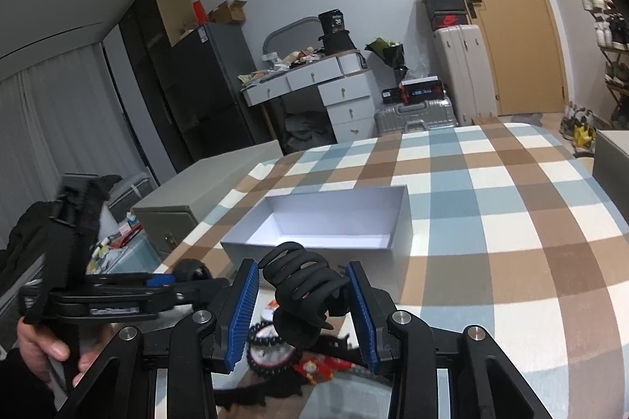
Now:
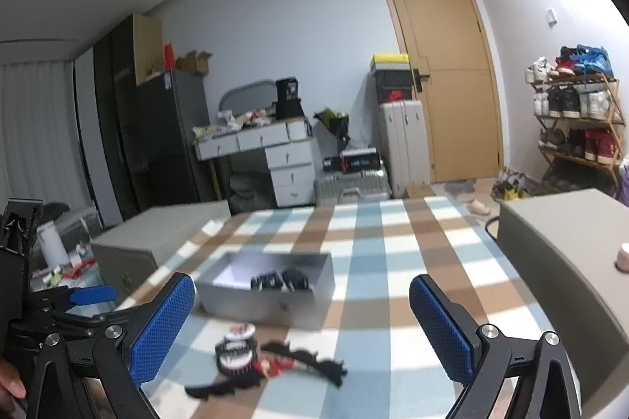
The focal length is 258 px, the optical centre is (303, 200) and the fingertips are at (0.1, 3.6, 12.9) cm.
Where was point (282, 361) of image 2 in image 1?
[335, 362]
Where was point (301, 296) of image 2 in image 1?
[373, 250]
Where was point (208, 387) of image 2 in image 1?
[231, 390]
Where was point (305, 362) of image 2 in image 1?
[370, 366]
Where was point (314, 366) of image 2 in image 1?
[384, 372]
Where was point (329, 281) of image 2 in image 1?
[407, 228]
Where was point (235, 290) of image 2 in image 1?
[281, 247]
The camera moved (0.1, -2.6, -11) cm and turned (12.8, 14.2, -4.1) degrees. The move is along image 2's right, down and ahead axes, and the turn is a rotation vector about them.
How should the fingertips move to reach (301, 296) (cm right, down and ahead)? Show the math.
Same point in image 1: (373, 250)
Lens distortion: too large to triangulate
Depth ≈ 28.0 cm
Right of the camera ≈ -0.1 cm
Down from the camera ≈ 10.9 cm
From the fingertips = (right, down, depth) − fingertips = (-0.1, 10.9, 28.0) − (0.1, 3.6, 12.9) = (-0.2, 7.3, 15.1) cm
Would closing now pinch that exact spot? no
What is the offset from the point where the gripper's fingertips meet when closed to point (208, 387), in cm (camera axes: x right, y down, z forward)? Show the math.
Same point in image 1: (231, 390)
Lens distortion: significant, but it mostly cancels in the depth
Corrected for the turn = (231, 390) rotated by (-12.8, -14.2, 4.1) degrees = (103, 526)
Shift in y = 526 − 387 = 139 px
Pixels from centre = 526 − 200 = 326 px
Depth = (focal length × move down − pixels from centre × move ahead) / shift = (258 × (-2.6) − 326 × (-11)) / 139 = (-670.8 − (-3586)) / 139 = 2915.2 / 139 = 21.0 cm
Right of the camera ≈ -10.2 cm
Down from the camera ≈ 20.1 cm
From the fingertips = (right, down, depth) − fingertips = (-10.2, 20.1, 21.0) − (0.1, 3.6, 12.9) = (-10.3, 16.5, 8.1) cm
Would closing now pinch that exact spot? no
